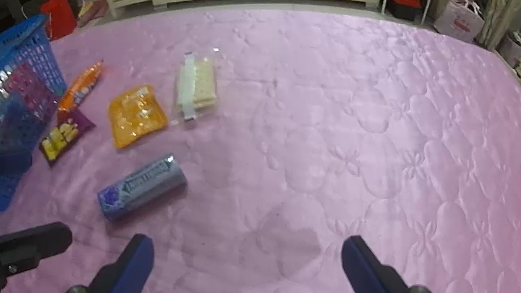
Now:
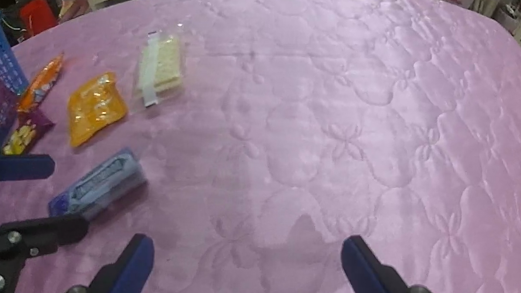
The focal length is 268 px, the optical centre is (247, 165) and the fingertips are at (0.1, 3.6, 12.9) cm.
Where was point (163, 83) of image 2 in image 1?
[200, 101]
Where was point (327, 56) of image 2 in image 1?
[336, 88]
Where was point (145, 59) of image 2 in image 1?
[183, 78]
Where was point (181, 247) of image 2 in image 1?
[214, 234]
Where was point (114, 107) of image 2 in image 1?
[155, 116]
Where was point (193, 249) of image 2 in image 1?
[224, 236]
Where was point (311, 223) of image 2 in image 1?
[316, 222]
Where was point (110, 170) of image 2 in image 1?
[158, 170]
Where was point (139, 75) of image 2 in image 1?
[178, 92]
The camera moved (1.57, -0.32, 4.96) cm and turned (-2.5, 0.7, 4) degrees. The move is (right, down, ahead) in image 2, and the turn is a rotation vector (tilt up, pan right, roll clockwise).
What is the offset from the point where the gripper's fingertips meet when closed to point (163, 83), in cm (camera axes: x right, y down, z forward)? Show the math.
In image 1: (200, 101)
Lens distortion: too large to triangulate
Estimated depth ≈ 21.4 cm
Right of the camera ≈ -7.2 cm
Down from the camera ≈ -7.0 cm
From the fingertips = (right, down, depth) - fingertips = (-7.2, -7.0, 21.4) - (0.1, 3.6, 12.9) = (-7.3, -10.6, 8.5) cm
Between the fingers? no
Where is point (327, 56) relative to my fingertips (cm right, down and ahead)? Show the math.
In image 1: (336, 88)
Lens distortion: too large to triangulate
Estimated depth ≈ 23.2 cm
Right of the camera ≈ 7.6 cm
Down from the camera ≈ -10.4 cm
From the fingertips = (right, down, depth) - fingertips = (7.6, -10.4, 23.2) - (0.1, 3.6, 12.9) = (7.5, -14.0, 10.3) cm
Between the fingers? no
